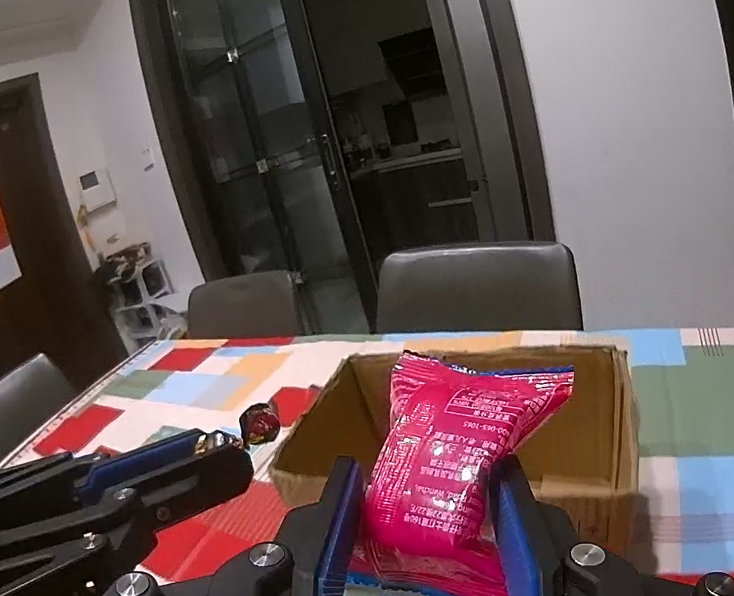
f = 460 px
In this photo, does the pink snack packet at <464, 449> lie less than 0.06 m from the point the shot was taken from? True or false?
false
Tell me how far into the scene the open cardboard box at <599, 427> sits, measured from the camera. No need to be exact.
Roughly 0.33 m from the viewpoint.
Where along the depth axis is the surface at <152, 109>, counting from the camera? No need to be exact.
Roughly 1.84 m from the viewpoint.
how about the surface at <465, 6>, is it farther than 2.1 m from the camera
True or false?
false
